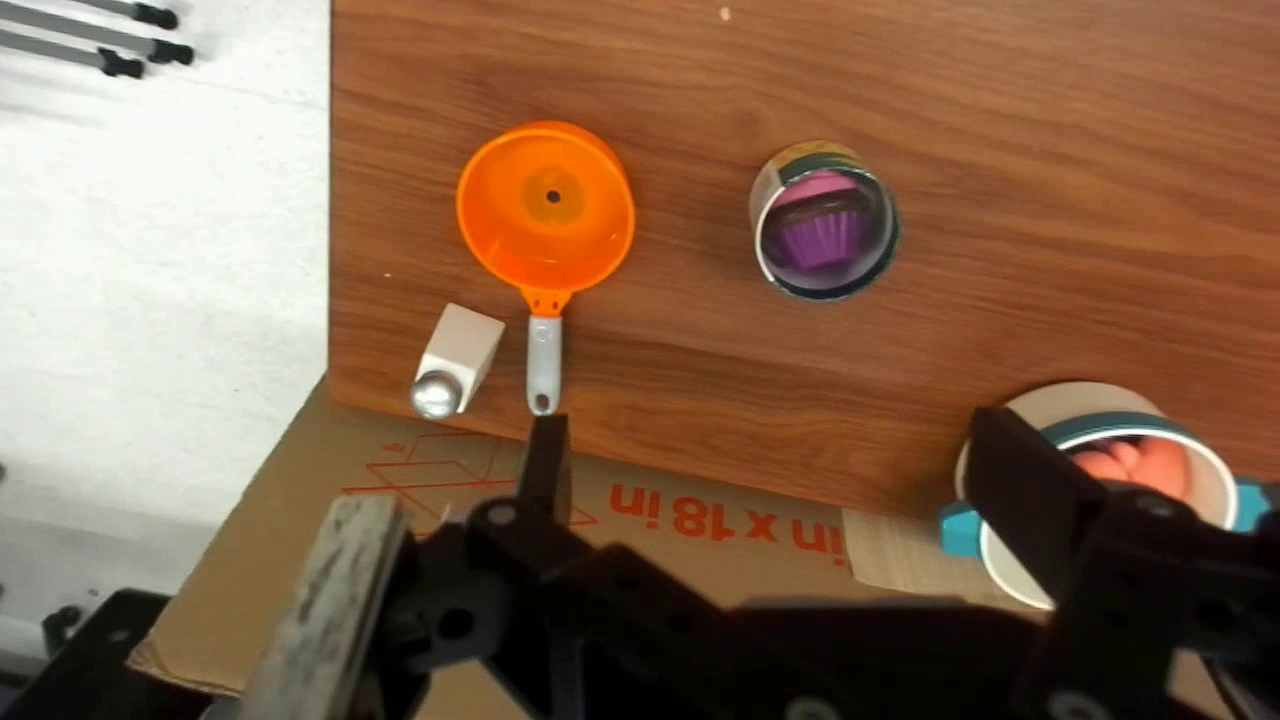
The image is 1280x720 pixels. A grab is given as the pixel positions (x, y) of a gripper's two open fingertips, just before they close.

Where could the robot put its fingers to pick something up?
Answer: [[738, 253], [900, 170]]

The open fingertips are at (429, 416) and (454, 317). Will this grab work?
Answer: Yes

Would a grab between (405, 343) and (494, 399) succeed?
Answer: Yes

